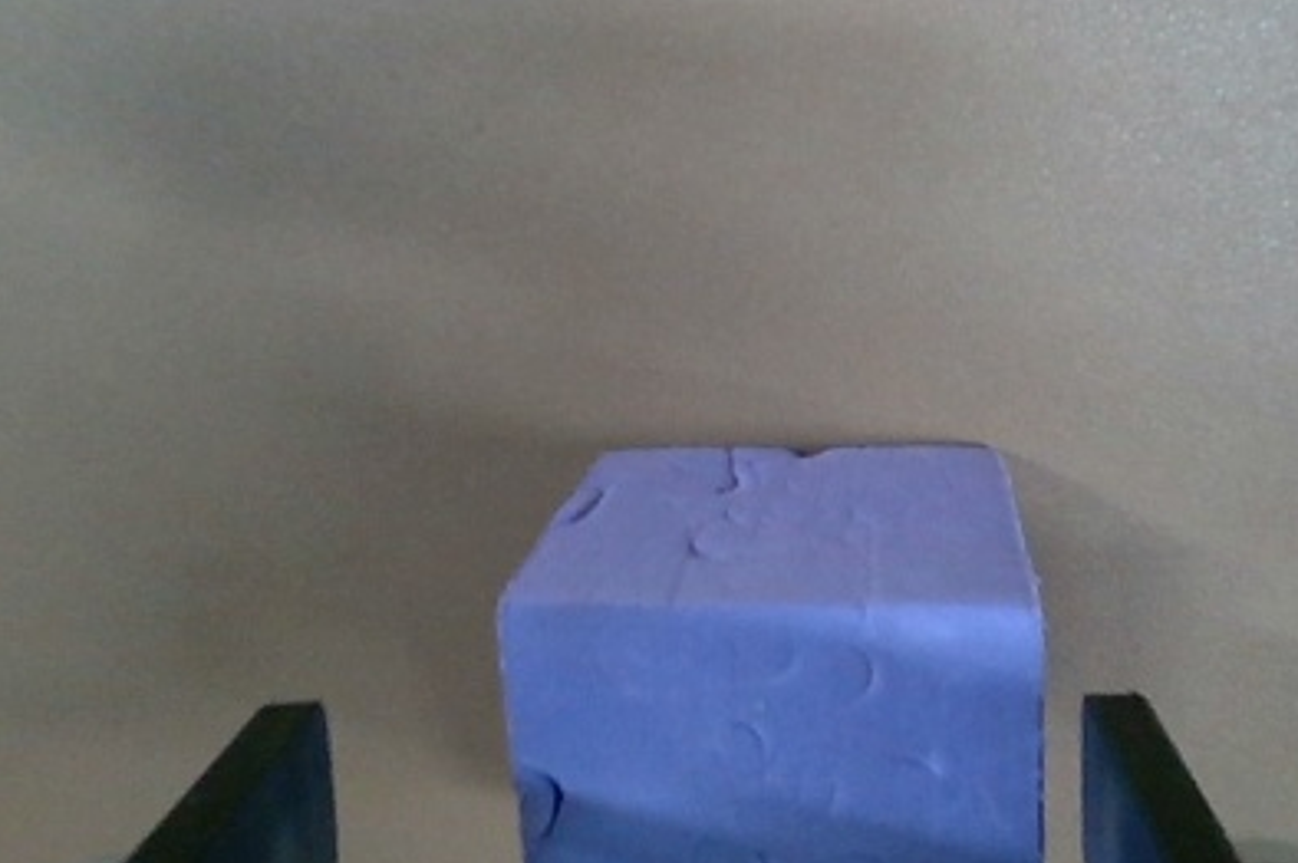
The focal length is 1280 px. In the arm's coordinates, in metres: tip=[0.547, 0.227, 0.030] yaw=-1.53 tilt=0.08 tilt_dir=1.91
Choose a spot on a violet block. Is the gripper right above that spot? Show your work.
Violet block: at (775, 650)
Where the gripper would land: (711, 716)
Gap right in the image ≈ 0.010 m
Gap up in the image ≈ 0.022 m
Image right, in the arm's axes = (cos(yaw), sin(yaw)) = (cos(-1.53), sin(-1.53)) = (0.041, -0.999)
Image up, in the arm's axes = (-sin(yaw), cos(yaw)) = (0.999, 0.041)
Move = gap right · image right + gap up · image up = 0.010 · (0.041, -0.999) + 0.022 · (0.999, 0.041) = (0.022, -0.009) m
Target = tip + move = (0.547, 0.227) + (0.022, -0.009) = (0.569, 0.218) m
Length of the move = √(0.022² + (-0.009)²) = 0.024 m
Lined up (within 0.02 m)? 0.024 ≥ 0.02, so no
